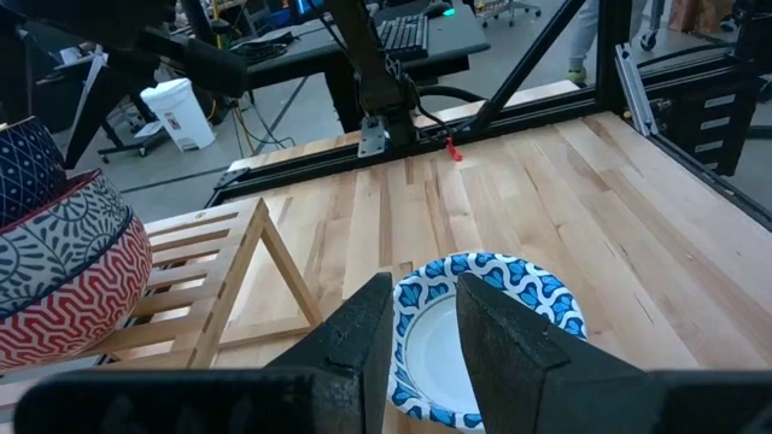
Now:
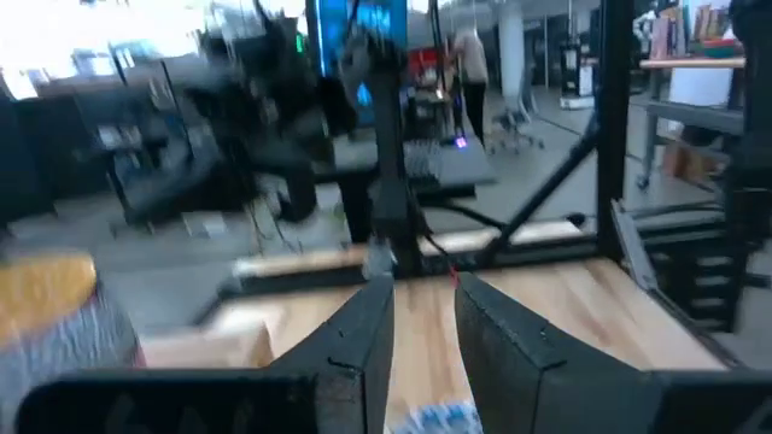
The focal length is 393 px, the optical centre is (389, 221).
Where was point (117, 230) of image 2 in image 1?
[108, 156]
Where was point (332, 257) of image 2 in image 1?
[324, 144]
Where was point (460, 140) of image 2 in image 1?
[448, 11]
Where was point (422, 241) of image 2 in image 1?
[415, 114]
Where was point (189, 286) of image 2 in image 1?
[192, 201]
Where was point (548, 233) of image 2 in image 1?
[544, 93]
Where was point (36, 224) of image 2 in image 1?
hidden
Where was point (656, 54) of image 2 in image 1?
out of view
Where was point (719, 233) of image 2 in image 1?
[729, 69]
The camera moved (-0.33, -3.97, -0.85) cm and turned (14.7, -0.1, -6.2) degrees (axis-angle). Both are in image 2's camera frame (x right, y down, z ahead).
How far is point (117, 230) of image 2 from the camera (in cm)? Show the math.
In image 1: (108, 156)
Lens distortion: small
With the camera's turn undone = (108, 156) rotated by (-14.7, 0.1, 6.2) degrees = (117, 228)
Parallax in y = 228 - 230 = -2 px, too small to triangulate
Depth by eye ≈ 405.3 cm
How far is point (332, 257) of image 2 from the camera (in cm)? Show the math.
In image 1: (324, 144)
Lens distortion: small
With the camera's turn undone = (324, 144) rotated by (-14.7, 0.1, 6.2) degrees = (329, 239)
Parallax in y = 239 - 257 = -18 px
Pixels from centre = 239 - 221 = 18 px
Depth = (focal length * move down - pixels from centre * move ahead) / parallax = (393 * (-3.97) - 18 * (-0.85)) / (-18) = (-1560.21 - (-15.3)) / (-18) = -1544.91 / (-18) = 85.8 cm
